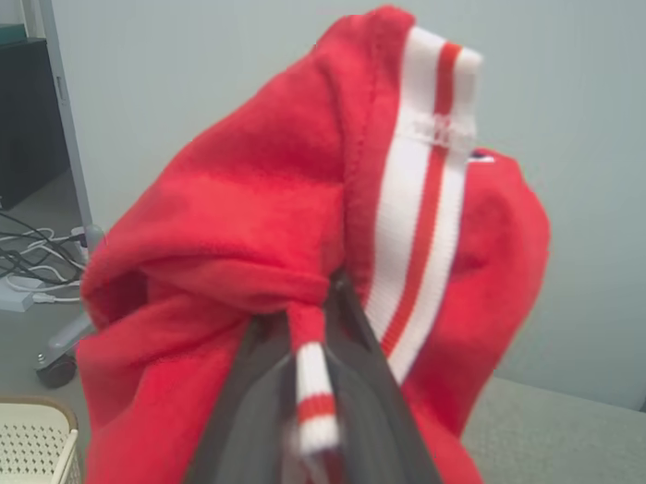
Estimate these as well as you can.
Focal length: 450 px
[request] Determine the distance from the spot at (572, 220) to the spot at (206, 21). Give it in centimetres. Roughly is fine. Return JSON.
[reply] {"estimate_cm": 53}
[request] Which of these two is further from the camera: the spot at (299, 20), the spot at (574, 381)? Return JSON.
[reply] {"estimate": "spot at (574, 381)"}
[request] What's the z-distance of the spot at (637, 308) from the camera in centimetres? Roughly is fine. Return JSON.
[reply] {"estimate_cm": 57}
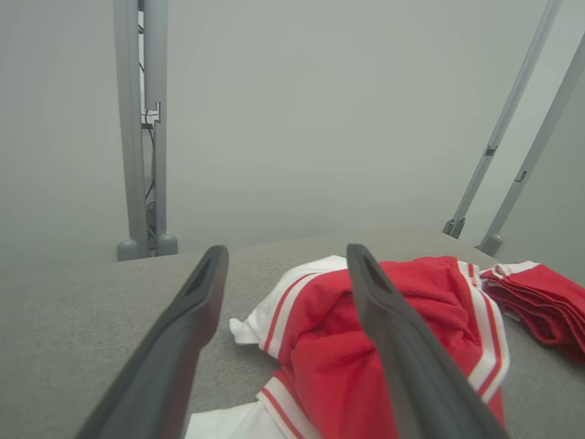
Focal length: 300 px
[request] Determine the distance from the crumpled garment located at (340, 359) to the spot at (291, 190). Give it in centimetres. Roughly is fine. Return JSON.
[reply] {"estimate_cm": 57}
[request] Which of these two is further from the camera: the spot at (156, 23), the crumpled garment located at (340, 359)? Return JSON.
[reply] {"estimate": "spot at (156, 23)"}
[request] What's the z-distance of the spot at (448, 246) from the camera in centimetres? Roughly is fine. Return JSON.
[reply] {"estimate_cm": 53}
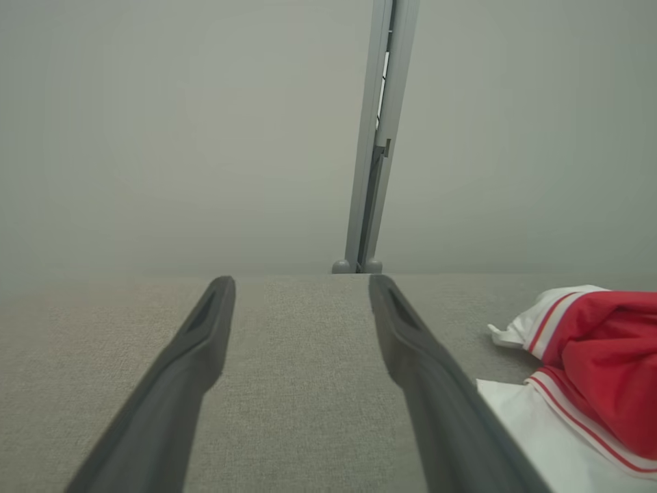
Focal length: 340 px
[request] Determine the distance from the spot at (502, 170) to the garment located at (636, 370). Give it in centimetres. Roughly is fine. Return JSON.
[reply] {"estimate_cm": 55}
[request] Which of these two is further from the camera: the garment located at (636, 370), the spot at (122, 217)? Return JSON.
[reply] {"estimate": "spot at (122, 217)"}
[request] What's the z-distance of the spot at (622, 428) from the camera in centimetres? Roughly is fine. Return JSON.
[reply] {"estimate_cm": 22}
